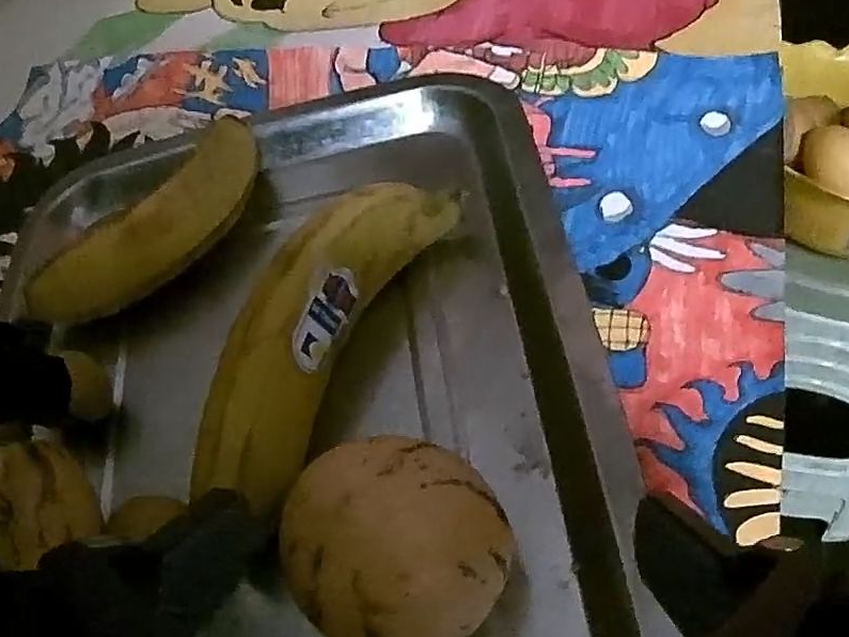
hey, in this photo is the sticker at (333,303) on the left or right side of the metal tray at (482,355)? Left
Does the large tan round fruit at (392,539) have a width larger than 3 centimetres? Yes
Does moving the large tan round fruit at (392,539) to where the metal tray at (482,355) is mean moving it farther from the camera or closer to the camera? Farther
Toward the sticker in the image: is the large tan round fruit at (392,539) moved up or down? Up
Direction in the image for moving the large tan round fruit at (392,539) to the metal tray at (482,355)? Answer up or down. Up
